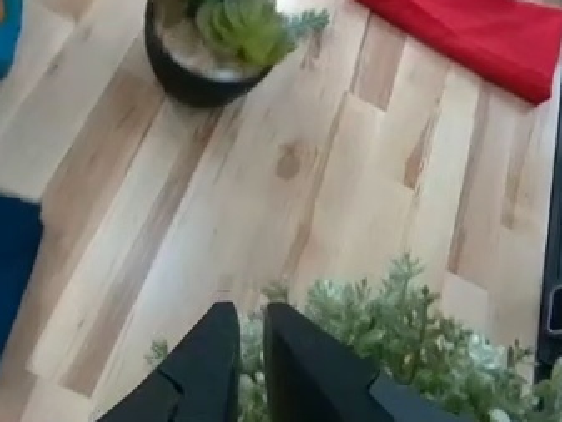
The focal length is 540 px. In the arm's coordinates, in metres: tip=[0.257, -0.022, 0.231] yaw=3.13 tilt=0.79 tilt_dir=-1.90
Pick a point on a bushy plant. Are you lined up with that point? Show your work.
Bushy plant: pixel (382, 317)
Going straight down, the gripper lands at: (109, 415)
Error right in the picture ≈ 0.088 m
Error up in the picture ≈ 0.028 m
Picture right, in the arm's axes = (cos(yaw), sin(yaw)) = (cos(3.13), sin(3.13)) = (-1.000, 0.012)
Picture up, in the arm's axes = (-sin(yaw), cos(yaw)) = (-0.012, -1.000)
Move = error right * picture right + error up * picture up = 0.088 * (-1.000, 0.012) + 0.028 * (-0.012, -1.000) = (-0.088, -0.027) m
Target = tip + move = (0.257, -0.022) + (-0.088, -0.027) = (0.169, -0.049) m
Distance to move = sqrt((-0.088)^2 + (-0.027)^2) = 0.092 m
Lined up (within 0.02 m)? 0.092 >= 0.02, so no
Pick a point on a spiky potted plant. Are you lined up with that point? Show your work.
Spiky potted plant: pixel (219, 34)
Going straight down, the gripper lands at: (109, 415)
Error right in the picture ≈ 0.049 m
Error up in the picture ≈ 0.244 m
Picture right, in the arm's axes = (cos(yaw), sin(yaw)) = (cos(3.13), sin(3.13)) = (-1.000, 0.012)
Picture up, in the arm's axes = (-sin(yaw), cos(yaw)) = (-0.012, -1.000)
Move = error right * picture right + error up * picture up = 0.049 * (-1.000, 0.012) + 0.244 * (-0.012, -1.000) = (-0.052, -0.243) m
Target = tip + move = (0.257, -0.022) + (-0.052, -0.243) = (0.205, -0.265) m
Distance to move = sqrt((-0.052)^2 + (-0.243)^2) = 0.249 m
Lined up (within 0.02 m)? 0.249 >= 0.02, so no
